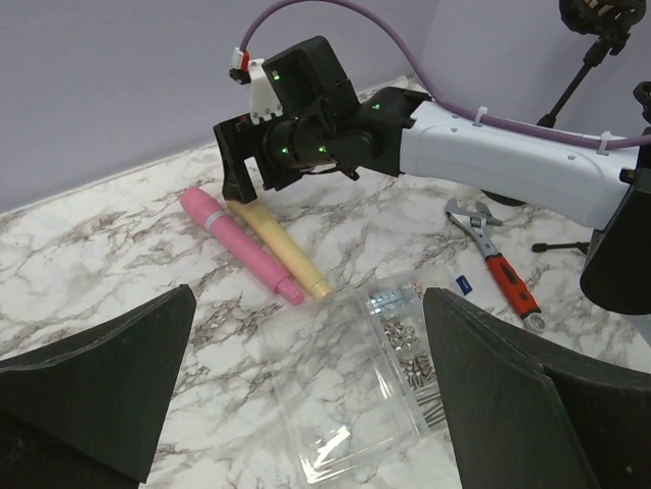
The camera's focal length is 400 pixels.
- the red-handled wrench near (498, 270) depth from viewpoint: 23.9 inches
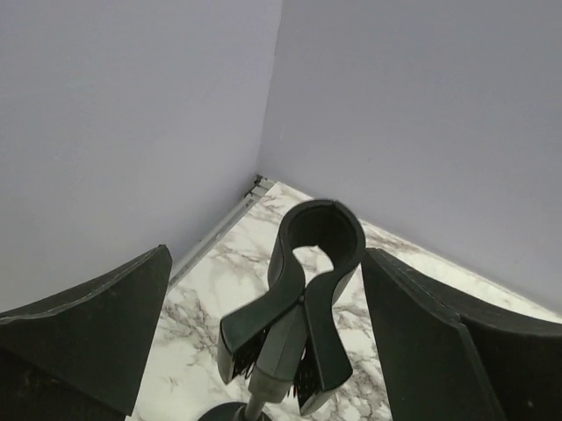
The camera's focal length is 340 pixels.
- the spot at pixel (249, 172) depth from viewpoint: 28.2 inches
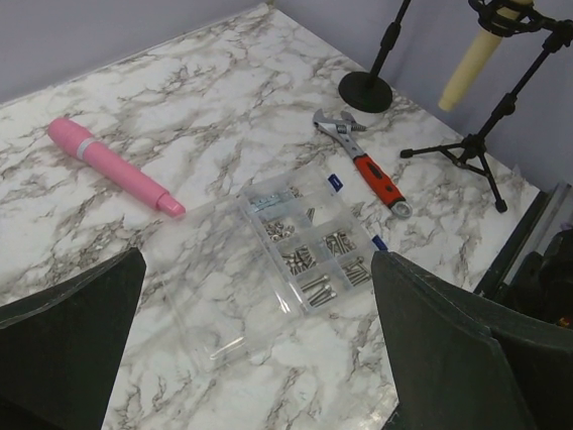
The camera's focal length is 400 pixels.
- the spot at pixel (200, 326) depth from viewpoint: 18.7 inches
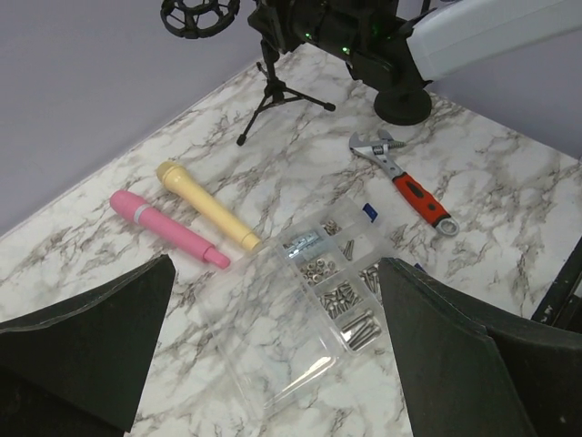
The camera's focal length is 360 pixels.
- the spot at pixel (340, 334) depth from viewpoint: 18.7 inches
